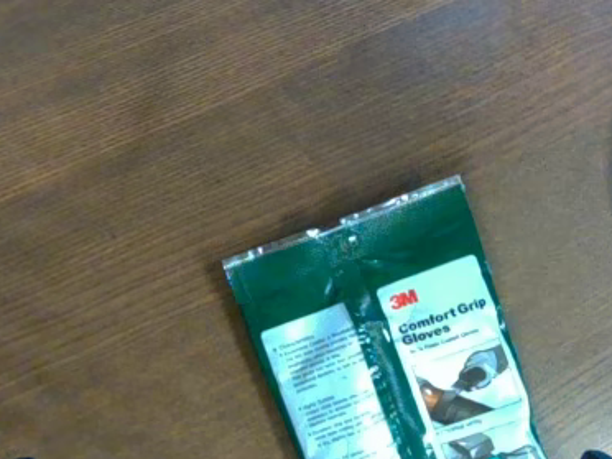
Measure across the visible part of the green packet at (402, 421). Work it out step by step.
Physical size ≈ 13.2 cm
Endpoints: (301, 455), (523, 382)
Size in the image = √((523 - 301)² + (455 - 382)²) = 234 px
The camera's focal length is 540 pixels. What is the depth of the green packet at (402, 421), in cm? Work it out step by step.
Distance from the camera = focal length · physical size / size in the image = 540 · 13.2 / 234 = 30.5 cm
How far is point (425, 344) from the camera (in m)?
0.302
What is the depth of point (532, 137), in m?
0.331
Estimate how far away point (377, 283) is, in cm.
30.4
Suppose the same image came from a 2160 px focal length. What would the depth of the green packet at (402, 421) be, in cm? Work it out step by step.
Distance from the camera = focal length · physical size / size in the image = 2160 · 13.2 / 234 = 121.8 cm
